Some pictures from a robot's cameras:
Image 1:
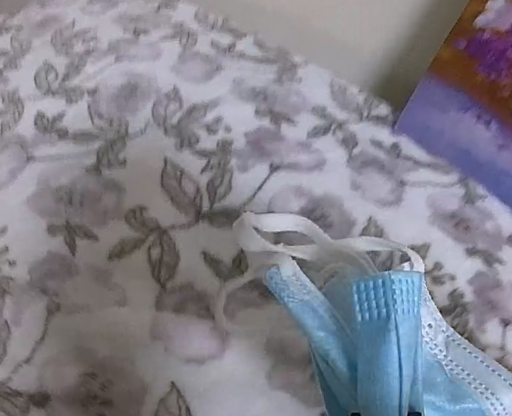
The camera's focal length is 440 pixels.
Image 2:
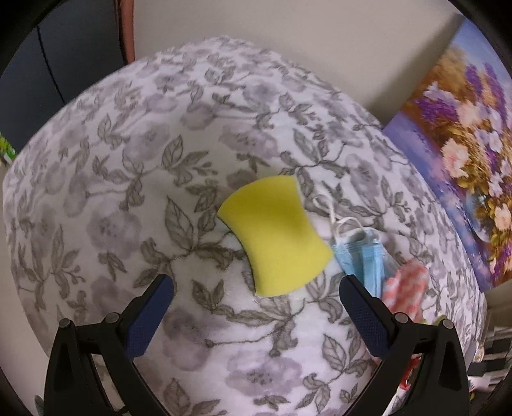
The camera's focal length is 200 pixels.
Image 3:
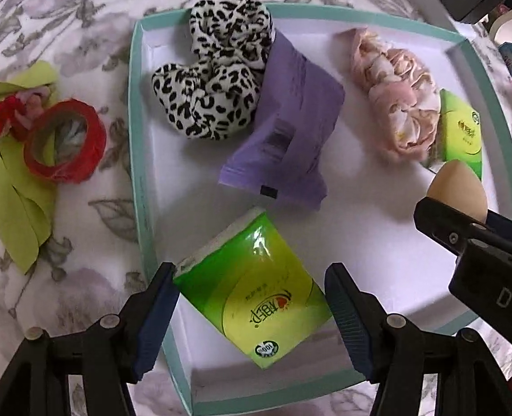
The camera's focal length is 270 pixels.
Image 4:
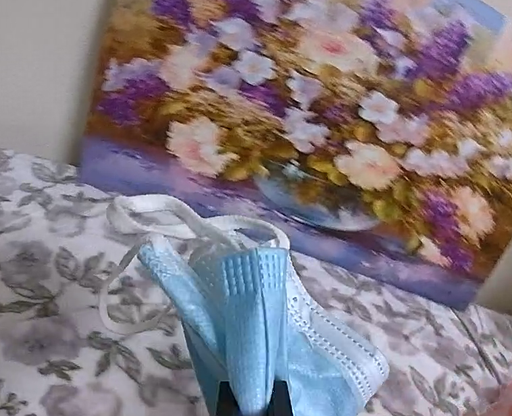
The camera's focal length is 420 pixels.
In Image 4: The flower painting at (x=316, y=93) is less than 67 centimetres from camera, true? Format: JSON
{"result": true}
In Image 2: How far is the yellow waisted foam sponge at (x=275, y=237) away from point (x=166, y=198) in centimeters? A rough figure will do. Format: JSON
{"result_cm": 12}
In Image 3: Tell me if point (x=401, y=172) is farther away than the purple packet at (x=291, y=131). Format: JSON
{"result": true}
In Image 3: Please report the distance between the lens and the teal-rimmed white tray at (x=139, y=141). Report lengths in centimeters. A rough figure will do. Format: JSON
{"result_cm": 13}
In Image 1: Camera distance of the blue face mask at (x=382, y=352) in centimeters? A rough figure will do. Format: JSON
{"result_cm": 10}
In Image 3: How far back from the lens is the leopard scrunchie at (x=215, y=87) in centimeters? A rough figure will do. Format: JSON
{"result_cm": 12}
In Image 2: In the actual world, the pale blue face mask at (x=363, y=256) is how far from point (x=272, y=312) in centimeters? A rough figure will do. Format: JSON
{"result_cm": 11}
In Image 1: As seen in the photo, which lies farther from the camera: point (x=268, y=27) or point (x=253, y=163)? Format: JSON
{"result": "point (x=268, y=27)"}
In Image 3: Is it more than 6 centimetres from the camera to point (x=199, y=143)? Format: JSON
{"result": true}
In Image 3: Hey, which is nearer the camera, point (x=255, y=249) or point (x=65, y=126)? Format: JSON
{"result": "point (x=255, y=249)"}
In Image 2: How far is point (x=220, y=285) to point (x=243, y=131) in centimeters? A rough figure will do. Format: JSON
{"result_cm": 19}
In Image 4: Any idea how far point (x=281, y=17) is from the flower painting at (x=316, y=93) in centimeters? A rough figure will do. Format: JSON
{"result_cm": 10}
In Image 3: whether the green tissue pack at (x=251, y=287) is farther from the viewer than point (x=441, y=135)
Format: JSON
{"result": false}
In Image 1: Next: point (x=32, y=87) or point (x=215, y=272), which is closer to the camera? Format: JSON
{"result": "point (x=215, y=272)"}
